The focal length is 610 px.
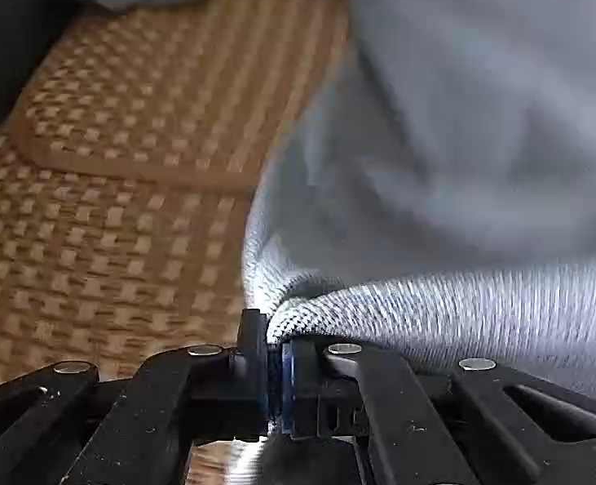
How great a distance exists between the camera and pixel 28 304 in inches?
12.05

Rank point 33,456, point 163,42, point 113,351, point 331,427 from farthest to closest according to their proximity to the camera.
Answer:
1. point 163,42
2. point 113,351
3. point 331,427
4. point 33,456

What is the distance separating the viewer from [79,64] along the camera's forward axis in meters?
0.396

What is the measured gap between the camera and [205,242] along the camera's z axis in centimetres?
32.1

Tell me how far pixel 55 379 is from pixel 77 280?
23.6 centimetres

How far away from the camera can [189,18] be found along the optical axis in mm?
416

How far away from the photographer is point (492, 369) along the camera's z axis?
96mm

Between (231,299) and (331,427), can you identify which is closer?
(331,427)

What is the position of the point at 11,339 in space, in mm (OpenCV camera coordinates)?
(-152, 55, 297)

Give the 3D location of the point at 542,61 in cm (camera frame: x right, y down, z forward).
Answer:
(16.0, -11.3, 35.8)

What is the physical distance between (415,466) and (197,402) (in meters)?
0.042

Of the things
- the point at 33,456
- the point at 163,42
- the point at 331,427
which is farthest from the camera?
the point at 163,42

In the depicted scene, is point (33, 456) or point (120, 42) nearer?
point (33, 456)

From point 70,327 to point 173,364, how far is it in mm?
225

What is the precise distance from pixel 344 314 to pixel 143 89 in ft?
0.986

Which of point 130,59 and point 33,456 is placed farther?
point 130,59

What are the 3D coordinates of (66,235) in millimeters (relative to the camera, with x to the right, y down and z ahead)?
(-130, -2, 325)

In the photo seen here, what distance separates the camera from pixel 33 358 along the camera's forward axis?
0.291 m

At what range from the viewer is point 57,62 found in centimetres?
40.3

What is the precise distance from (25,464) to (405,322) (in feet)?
0.254

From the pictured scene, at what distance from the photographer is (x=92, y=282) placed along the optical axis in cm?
31.1

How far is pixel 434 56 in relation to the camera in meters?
0.365

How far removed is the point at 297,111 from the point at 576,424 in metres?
0.304
